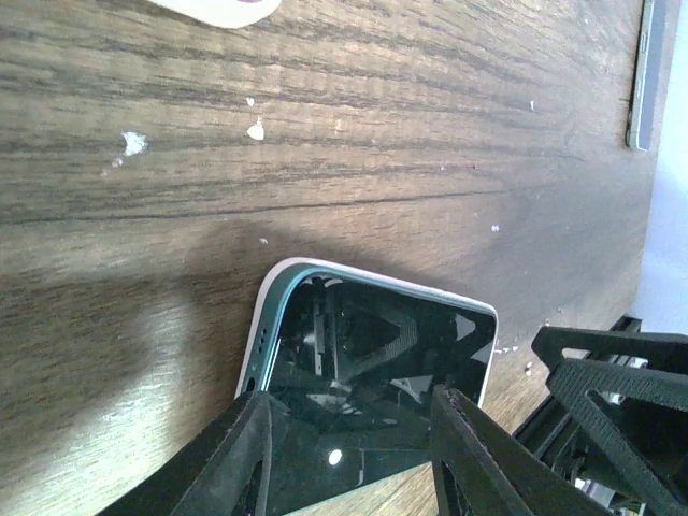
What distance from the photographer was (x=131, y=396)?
0.101m

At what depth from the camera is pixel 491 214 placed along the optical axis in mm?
228

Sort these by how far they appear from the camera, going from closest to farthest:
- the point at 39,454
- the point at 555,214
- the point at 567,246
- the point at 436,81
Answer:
the point at 39,454 < the point at 436,81 < the point at 555,214 < the point at 567,246

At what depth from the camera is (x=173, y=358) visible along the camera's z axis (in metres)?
0.108

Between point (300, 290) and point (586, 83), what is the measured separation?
12.02 inches

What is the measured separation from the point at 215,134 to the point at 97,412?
0.237 feet

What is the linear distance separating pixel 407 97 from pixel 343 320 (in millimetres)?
90

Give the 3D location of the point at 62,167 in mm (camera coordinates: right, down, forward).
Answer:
(-58, -19, 85)

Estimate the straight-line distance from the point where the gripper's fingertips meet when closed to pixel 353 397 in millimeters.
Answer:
46

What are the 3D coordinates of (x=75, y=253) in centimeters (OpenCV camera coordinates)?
(-5.8, -0.2, 8.9)

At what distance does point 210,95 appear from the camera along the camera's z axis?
10.5 centimetres

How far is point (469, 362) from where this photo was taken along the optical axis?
0.199 m

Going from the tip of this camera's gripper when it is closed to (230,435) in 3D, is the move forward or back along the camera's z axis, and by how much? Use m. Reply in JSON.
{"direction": "back", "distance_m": 0.025}

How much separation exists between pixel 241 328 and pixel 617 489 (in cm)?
43.3

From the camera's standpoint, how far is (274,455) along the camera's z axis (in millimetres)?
120

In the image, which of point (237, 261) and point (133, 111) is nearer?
point (133, 111)

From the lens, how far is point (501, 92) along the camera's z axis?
0.215 meters

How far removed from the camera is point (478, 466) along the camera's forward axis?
0.207ft

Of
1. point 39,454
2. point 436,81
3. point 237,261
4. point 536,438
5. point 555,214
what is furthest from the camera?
point 536,438

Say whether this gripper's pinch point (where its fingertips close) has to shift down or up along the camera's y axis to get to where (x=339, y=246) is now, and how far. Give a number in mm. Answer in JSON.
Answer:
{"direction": "up", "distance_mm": 40}

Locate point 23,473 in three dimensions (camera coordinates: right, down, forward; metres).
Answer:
(-0.068, 0.044, 0.087)

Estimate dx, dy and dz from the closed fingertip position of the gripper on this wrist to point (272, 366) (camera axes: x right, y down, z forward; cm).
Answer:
(-2.1, -0.7, 1.8)

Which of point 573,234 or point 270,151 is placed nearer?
point 270,151

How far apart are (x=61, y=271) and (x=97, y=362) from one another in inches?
0.88

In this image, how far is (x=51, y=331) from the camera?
0.286ft

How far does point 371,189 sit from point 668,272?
25.59 inches

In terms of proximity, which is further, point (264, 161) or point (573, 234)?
point (573, 234)
